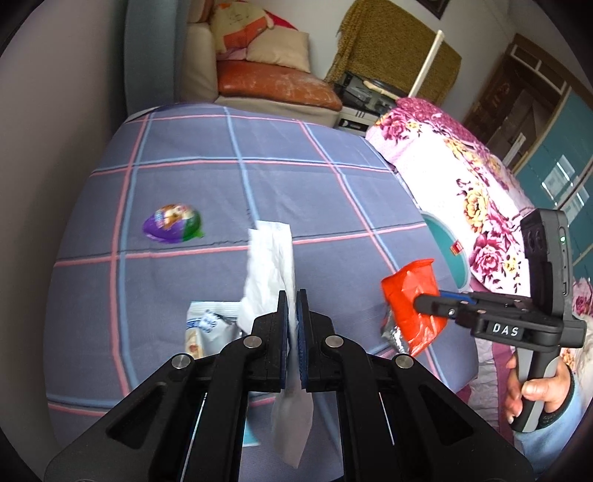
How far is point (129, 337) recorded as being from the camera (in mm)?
159

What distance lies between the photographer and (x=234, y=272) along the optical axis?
0.762ft

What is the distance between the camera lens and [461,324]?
13.3 cm

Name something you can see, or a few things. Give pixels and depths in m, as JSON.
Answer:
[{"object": "bed", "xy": [259, 178], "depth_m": 0.323}]

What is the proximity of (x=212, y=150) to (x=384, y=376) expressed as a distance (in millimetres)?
368

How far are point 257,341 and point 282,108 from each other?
108.0 cm

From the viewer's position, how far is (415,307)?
18.2 centimetres

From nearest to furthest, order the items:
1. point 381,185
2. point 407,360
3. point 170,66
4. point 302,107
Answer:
point 407,360
point 381,185
point 170,66
point 302,107

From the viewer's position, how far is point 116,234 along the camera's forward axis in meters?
0.21

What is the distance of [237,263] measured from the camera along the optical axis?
23.9 centimetres

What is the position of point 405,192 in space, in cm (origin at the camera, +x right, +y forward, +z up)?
(24.6, 43.5, 10.4)

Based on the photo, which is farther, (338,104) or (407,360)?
(338,104)

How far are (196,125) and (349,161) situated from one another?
0.31m

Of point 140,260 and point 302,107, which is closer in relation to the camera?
point 140,260

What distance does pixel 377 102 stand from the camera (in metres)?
1.36

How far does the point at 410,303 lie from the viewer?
18.6cm

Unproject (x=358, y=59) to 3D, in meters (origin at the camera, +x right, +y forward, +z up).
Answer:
(0.503, 1.210, 1.328)

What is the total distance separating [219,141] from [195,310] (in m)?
0.29
